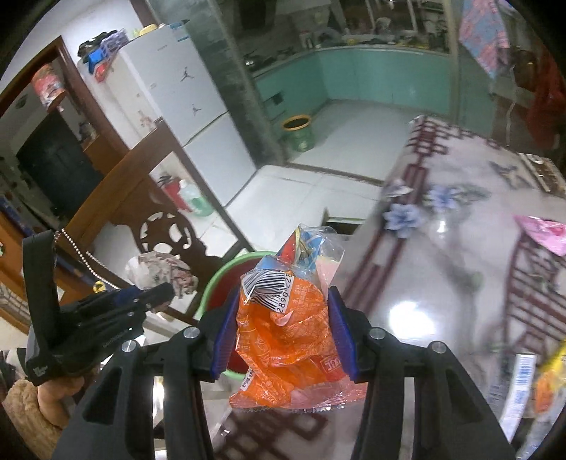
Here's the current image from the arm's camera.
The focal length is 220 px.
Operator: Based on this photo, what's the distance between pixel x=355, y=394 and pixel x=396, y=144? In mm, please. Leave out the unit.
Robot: 1898
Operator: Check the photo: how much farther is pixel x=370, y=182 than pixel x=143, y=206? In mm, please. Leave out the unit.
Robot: 887
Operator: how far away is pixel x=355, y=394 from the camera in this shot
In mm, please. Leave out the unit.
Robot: 93
